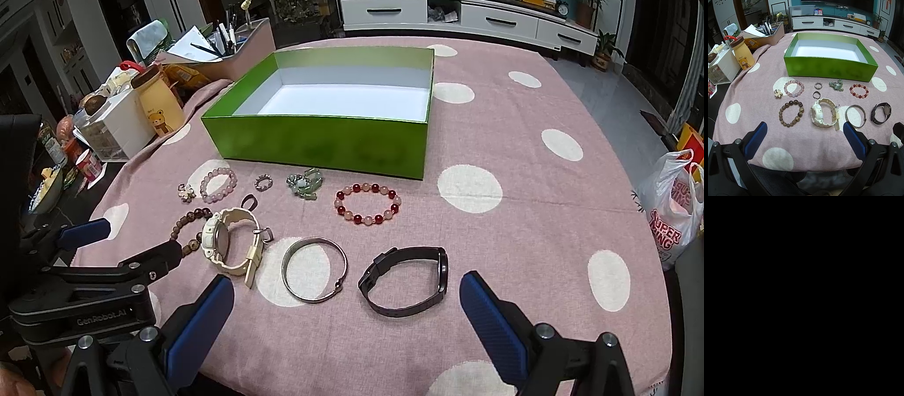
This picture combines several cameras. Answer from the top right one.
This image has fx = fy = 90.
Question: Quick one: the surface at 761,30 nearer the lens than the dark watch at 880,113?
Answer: no

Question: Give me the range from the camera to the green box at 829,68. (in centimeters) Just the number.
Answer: 24

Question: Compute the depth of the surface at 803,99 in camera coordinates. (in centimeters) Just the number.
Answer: 24

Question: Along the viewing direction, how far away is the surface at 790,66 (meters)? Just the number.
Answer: 0.25

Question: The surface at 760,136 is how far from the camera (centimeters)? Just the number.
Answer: 9

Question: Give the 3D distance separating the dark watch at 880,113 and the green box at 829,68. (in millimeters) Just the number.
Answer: 203

